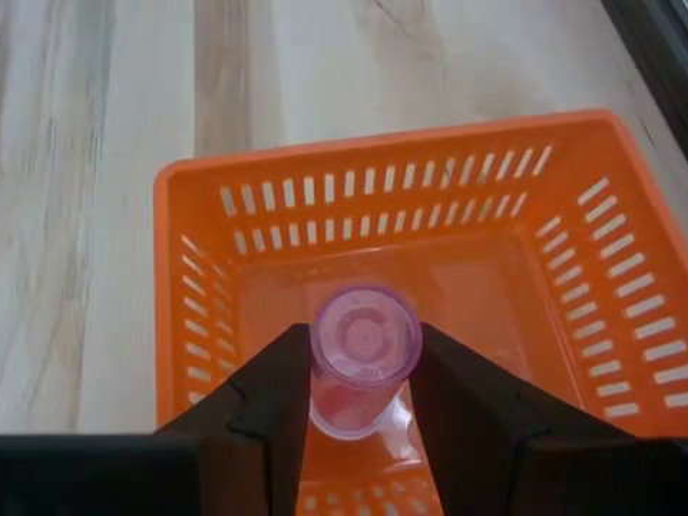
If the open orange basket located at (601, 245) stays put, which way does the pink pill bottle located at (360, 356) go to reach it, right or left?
Right.
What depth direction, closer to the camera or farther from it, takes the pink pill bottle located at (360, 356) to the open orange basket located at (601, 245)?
Farther.
